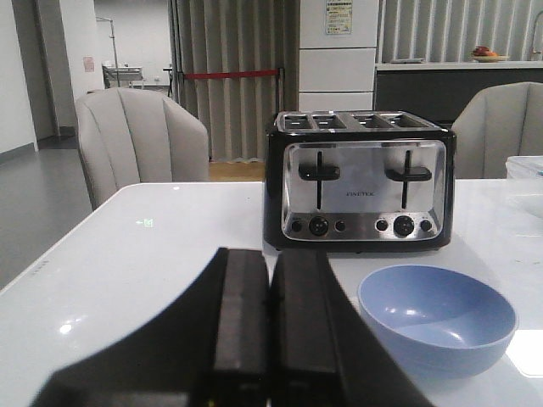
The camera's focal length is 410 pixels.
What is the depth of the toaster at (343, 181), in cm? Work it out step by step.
Actual span: about 25.1 cm
Edge pixels: (265, 181), (453, 181)
Span in pixels = 453 - 265 = 188 px
Depth = focal length * actual span / span in pixels = 410 * 25.1 / 188 = 54.7 cm
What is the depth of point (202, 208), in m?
0.785
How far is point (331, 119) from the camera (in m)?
0.679
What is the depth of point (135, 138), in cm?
156.7
